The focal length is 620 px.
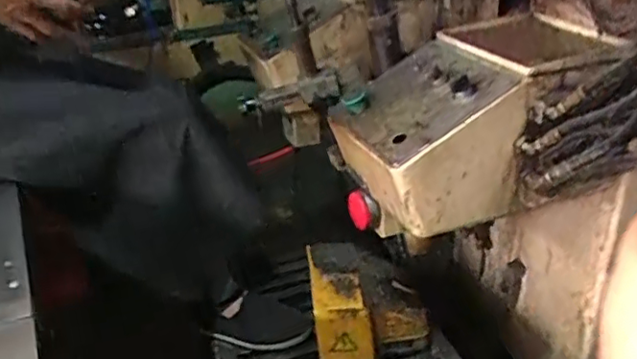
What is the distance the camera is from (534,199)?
3.040ft

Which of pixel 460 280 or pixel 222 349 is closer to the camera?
pixel 222 349

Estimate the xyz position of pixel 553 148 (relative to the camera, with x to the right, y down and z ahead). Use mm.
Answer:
(309, -41, 815)

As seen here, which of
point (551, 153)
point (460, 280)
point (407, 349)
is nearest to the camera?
point (551, 153)

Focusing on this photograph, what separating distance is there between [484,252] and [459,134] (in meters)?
0.620

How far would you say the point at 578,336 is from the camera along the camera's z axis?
116.7cm

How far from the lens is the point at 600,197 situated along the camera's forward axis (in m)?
1.023

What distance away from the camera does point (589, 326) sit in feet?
3.739

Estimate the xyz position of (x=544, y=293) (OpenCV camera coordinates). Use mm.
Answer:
(443, 223, 1212)

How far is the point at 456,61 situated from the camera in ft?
3.154

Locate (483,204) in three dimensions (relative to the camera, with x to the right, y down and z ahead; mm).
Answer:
(242, 37, 904)

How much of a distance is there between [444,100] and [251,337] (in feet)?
2.195

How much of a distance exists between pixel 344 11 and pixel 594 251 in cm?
75.5

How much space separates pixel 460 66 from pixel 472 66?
0.019 m

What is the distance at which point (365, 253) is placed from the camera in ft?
4.299

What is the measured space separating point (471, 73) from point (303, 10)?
0.481 meters

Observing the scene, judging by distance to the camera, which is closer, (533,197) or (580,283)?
(533,197)

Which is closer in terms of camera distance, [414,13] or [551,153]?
[551,153]

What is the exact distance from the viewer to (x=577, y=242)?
1109 mm

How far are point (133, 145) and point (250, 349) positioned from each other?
0.479 m

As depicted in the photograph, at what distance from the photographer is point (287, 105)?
1.317 meters

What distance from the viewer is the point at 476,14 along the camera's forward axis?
126.4 centimetres

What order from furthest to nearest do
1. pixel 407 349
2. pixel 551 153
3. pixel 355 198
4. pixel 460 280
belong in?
pixel 460 280
pixel 407 349
pixel 355 198
pixel 551 153
